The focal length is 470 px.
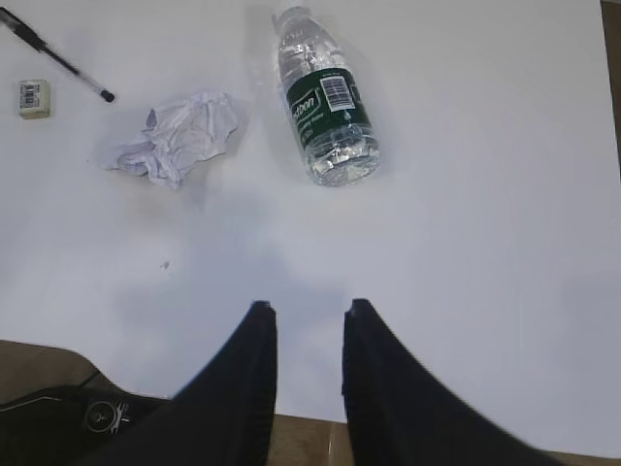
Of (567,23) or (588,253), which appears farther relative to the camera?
(567,23)

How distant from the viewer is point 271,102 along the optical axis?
444 millimetres

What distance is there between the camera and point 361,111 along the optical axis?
38.7 centimetres

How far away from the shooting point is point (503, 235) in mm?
418

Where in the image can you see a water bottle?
(325, 97)

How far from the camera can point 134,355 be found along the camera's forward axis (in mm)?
364

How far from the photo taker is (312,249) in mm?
402

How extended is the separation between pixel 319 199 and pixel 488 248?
152 millimetres

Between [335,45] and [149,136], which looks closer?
[149,136]

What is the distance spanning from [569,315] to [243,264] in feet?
0.900

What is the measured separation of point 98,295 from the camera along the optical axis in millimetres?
376

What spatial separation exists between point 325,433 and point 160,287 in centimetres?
17.1

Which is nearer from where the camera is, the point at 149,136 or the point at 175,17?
the point at 149,136

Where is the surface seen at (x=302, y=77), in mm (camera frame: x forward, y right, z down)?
(395, -9, -114)

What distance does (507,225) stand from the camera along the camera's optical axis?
1.384 feet

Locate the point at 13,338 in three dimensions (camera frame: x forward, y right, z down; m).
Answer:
(0.361, -0.226, 0.093)

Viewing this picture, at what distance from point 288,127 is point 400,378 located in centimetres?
37.4

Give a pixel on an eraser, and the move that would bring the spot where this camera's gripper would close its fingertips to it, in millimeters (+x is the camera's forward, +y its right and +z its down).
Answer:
(34, 97), offset (291, -238, -126)

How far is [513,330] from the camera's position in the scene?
39.2 centimetres
